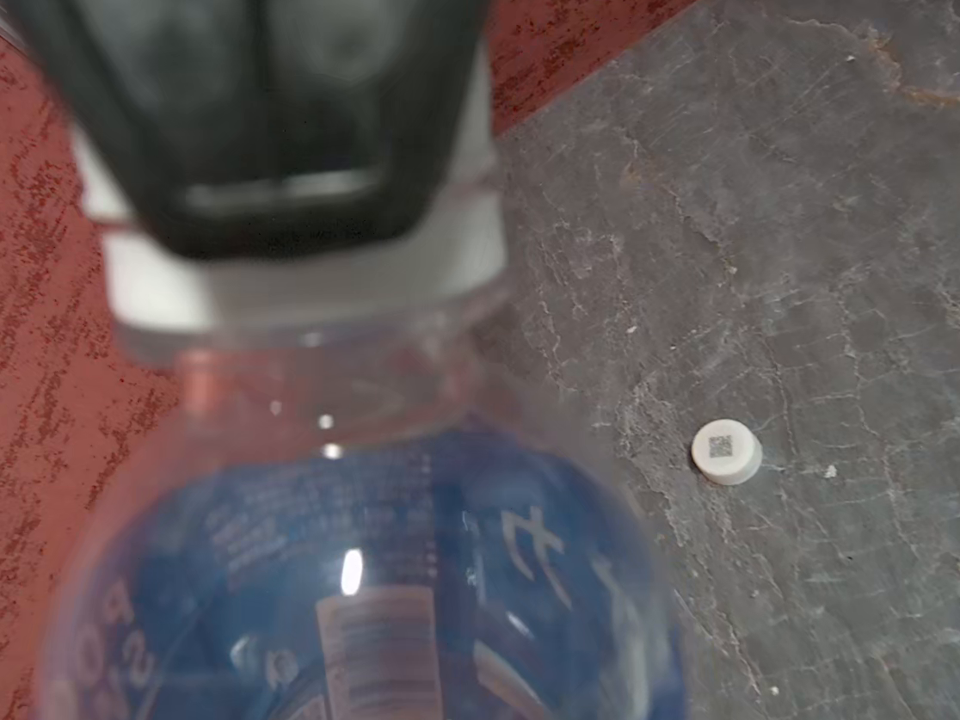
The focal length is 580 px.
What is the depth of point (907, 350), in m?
0.270
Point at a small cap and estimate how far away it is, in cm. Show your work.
Position in the image: (724, 445)
Edge pixels: (704, 474), (748, 430)
Span in pixels = sqrt((748 - 704)**2 + (474 - 430)**2) = 62 px
True span ~ 3.0 cm
Distance = focal length * true span / span in pixels = 580 * 3.0 / 62 = 28.1 cm
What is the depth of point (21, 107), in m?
0.605
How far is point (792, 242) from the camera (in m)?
0.330
